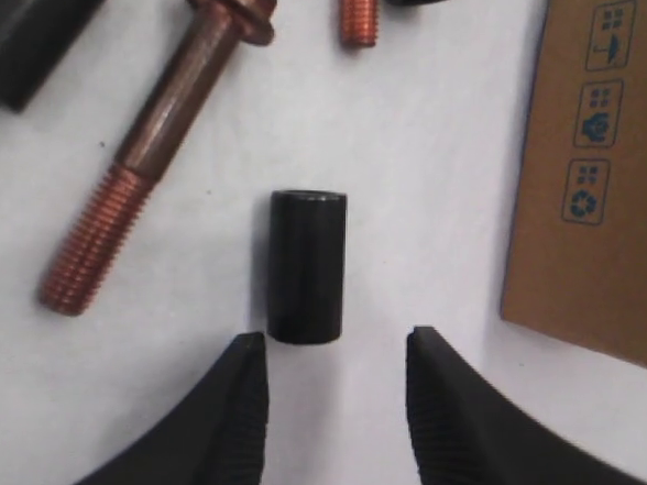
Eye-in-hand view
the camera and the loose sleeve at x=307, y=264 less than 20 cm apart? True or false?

true

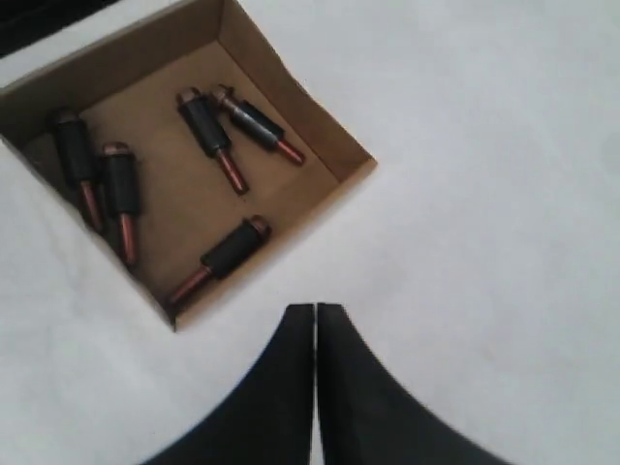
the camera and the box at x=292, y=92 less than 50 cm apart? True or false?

true

